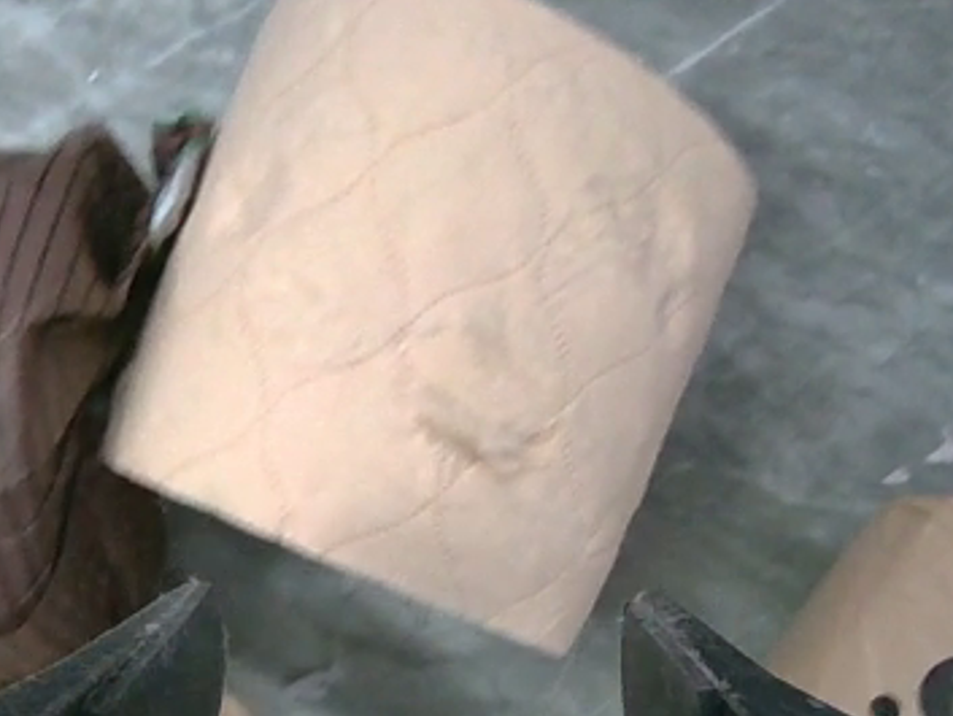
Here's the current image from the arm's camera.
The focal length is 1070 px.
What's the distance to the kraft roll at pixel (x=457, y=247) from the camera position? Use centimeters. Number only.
18.6

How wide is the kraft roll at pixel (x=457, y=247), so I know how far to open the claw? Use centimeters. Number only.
10.2

